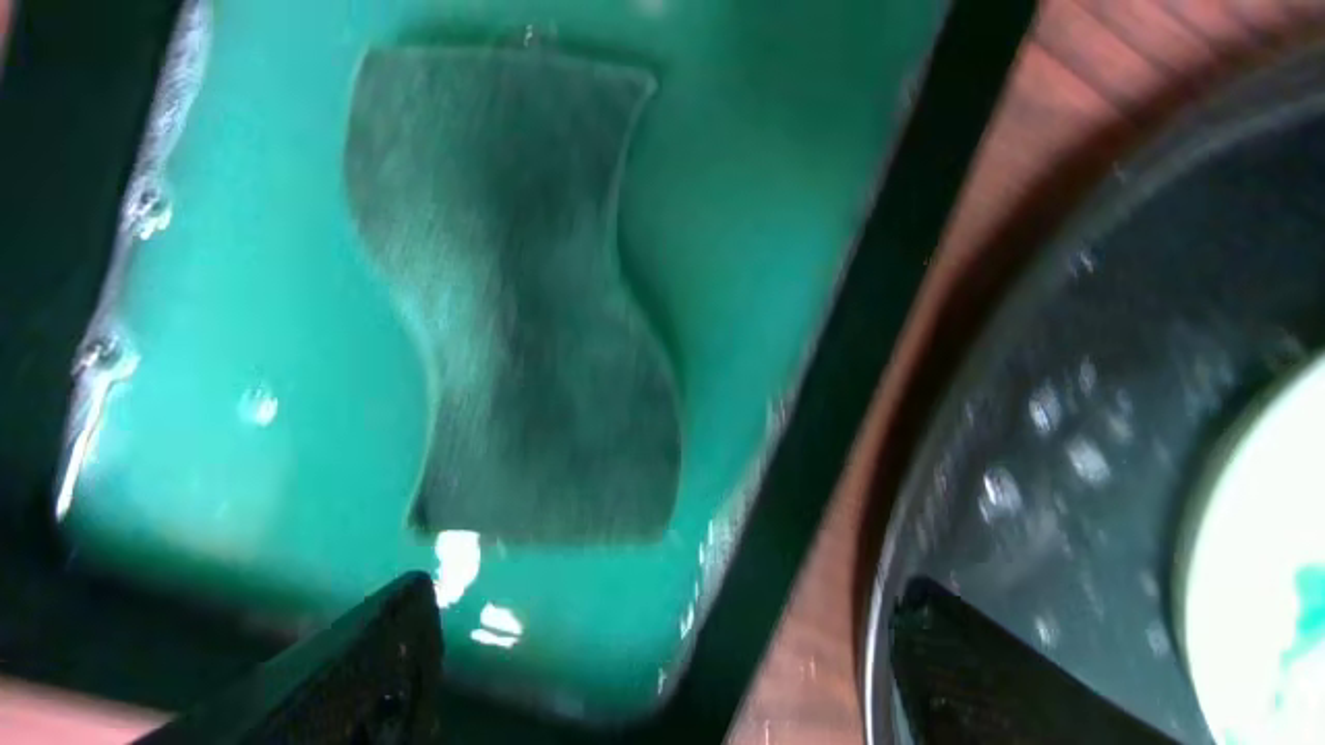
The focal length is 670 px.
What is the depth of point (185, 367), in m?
0.17
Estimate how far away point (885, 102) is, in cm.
17.1
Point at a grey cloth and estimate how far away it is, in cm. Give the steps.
Pixel: (518, 290)
Opposite edges: (492, 47), (530, 544)
Size in pixels = √((530 - 492)² + (544 - 47)²) = 498 px
Actual size ≈ 11.0 cm
Depth = focal length × actual size / size in pixels = 670 × 11.0 / 498 = 14.8 cm
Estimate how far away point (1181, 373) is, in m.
0.20
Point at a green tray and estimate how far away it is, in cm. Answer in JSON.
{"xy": [247, 311], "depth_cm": 16.4}
